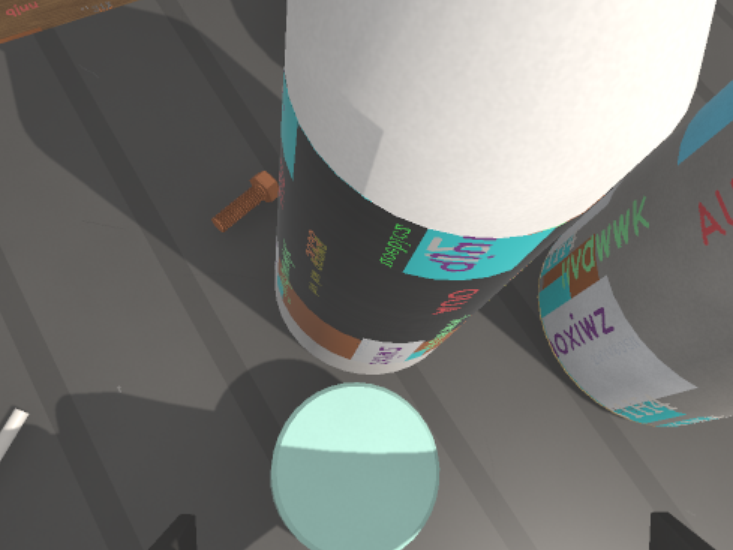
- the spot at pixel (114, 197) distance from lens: 18.7 centimetres
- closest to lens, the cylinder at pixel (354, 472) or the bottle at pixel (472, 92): The bottle
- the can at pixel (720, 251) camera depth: 11.7 centimetres
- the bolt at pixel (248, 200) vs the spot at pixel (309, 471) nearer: The spot at pixel (309, 471)
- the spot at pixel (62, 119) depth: 19.3 centimetres
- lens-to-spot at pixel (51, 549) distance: 15.1 centimetres
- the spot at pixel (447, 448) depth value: 17.5 centimetres
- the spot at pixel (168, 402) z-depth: 16.7 centimetres
